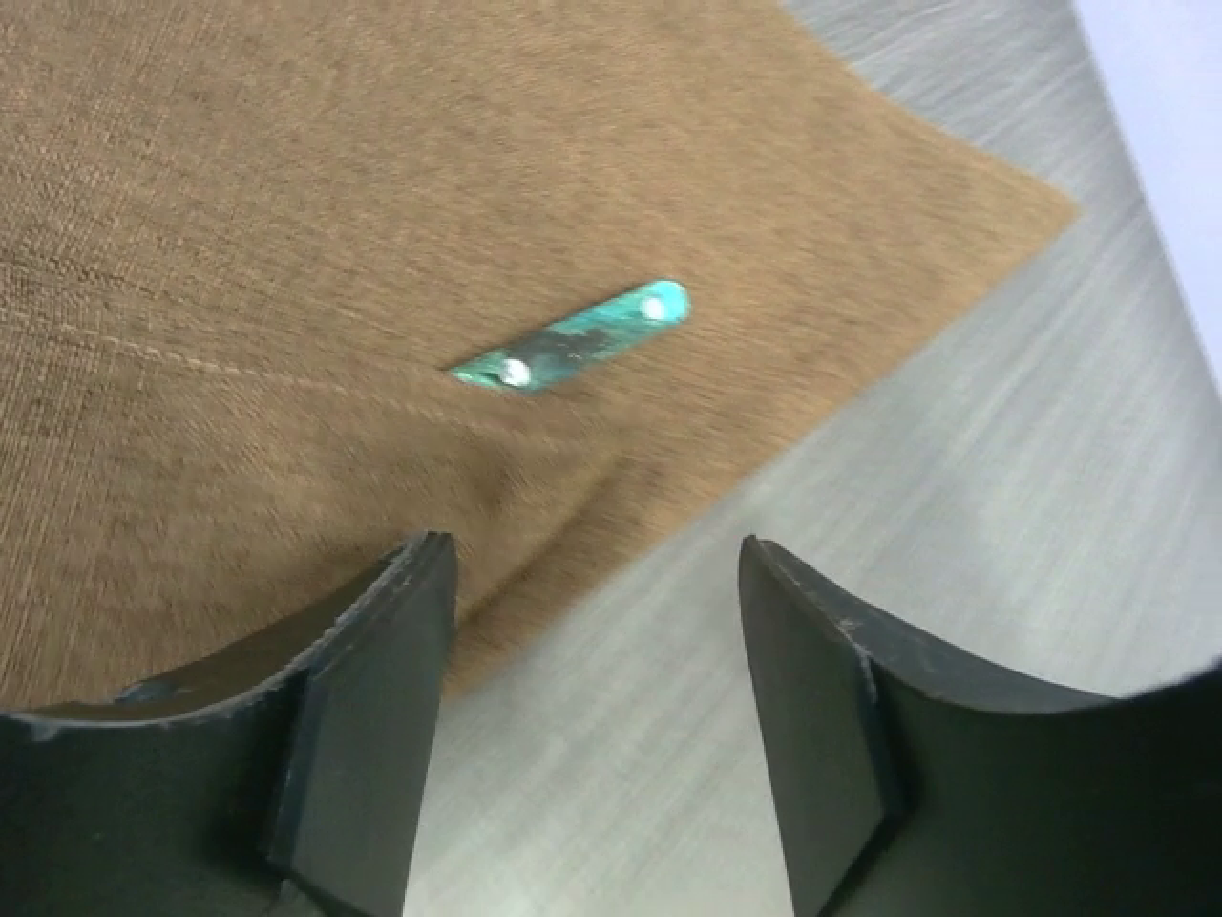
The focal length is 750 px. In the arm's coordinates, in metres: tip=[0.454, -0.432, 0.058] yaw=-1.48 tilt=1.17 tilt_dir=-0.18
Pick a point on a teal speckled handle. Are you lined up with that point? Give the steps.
Teal speckled handle: pixel (608, 329)
Spot straight below the gripper: (537, 563)
Error right in the image: about 0.015 m
Error up in the image: about 0.057 m
Image right, in the arm's axes = (cos(yaw), sin(yaw)) = (cos(-1.48), sin(-1.48)) = (0.091, -0.996)
Image up, in the arm's axes = (-sin(yaw), cos(yaw)) = (0.996, 0.091)
Move = error right * image right + error up * image up = 0.015 * (0.091, -0.996) + 0.057 * (0.996, 0.091) = (0.058, -0.010) m
New position = tip + move = (0.454, -0.432) + (0.058, -0.010) = (0.512, -0.442) m
Distance to move = sqrt(0.058^2 + (-0.010)^2) = 0.059 m
Lined up (within 0.02 m)? 0.059 >= 0.02, so no
